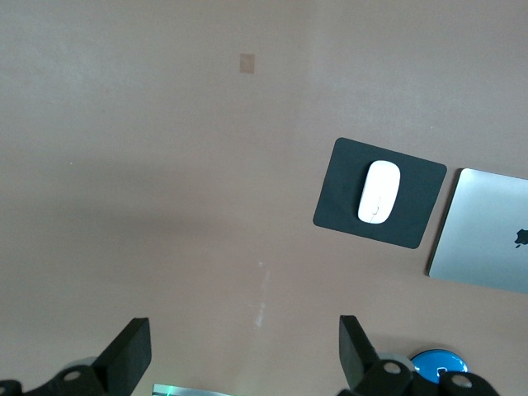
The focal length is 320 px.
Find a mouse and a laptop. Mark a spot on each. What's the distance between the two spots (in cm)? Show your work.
Mouse: pixel (382, 181), depth ≈ 54.7 cm
Laptop: pixel (481, 251), depth ≈ 59.3 cm
Difference across the image ≈ 23.9 cm
Depth difference = 59.3 - 54.7 = 4.6 cm
Straight-line distance = sqrt(difference across the image^2 + depth difference^2) = sqrt(23.9^2 + 4.6^2) = 24.3 cm
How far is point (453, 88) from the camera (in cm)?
53.5
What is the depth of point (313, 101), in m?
0.536
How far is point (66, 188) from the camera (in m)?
0.560
